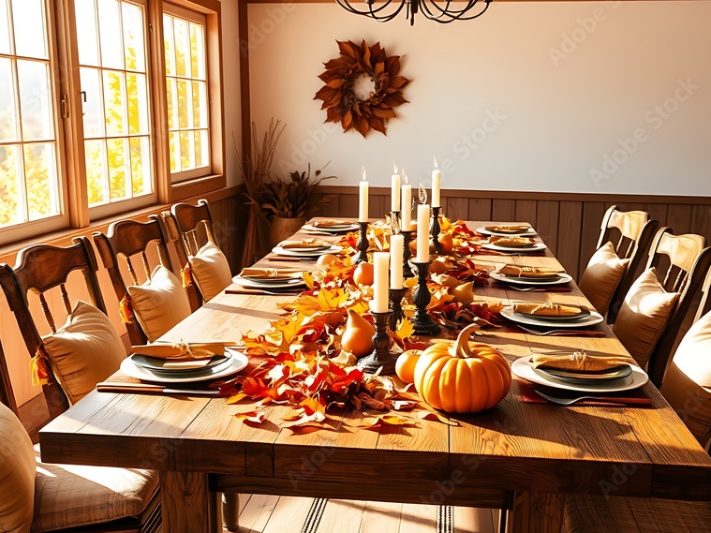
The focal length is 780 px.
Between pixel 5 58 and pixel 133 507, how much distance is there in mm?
2107

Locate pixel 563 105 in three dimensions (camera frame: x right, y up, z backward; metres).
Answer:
(1.48, 1.15, -5.51)

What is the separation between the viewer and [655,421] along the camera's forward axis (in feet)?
5.06

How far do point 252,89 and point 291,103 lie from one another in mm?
320

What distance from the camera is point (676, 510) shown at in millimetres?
1751

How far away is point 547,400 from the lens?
163 cm

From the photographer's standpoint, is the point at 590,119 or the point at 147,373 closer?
the point at 147,373

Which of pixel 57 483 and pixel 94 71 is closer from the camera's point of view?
pixel 57 483

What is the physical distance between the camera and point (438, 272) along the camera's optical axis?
2.57m

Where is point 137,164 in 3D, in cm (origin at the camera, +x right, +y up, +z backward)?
(-121, 56, -437)

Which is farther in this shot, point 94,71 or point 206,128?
point 206,128

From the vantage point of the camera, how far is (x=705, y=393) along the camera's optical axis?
1952mm

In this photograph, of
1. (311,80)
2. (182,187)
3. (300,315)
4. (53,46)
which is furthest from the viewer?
(311,80)

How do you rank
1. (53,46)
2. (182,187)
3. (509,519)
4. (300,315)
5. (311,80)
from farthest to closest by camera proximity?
(311,80) > (182,187) > (53,46) > (300,315) > (509,519)

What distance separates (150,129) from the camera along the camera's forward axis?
445 centimetres

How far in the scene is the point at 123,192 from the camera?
13.8 feet

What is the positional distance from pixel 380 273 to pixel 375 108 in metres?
4.19

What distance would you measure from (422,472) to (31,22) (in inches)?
109

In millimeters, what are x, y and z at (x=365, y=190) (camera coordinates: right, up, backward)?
(34, 247, -2540)

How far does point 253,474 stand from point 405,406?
13.3 inches

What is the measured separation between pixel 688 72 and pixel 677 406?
396cm

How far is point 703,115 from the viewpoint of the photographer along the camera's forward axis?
5371 mm

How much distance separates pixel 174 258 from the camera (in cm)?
482
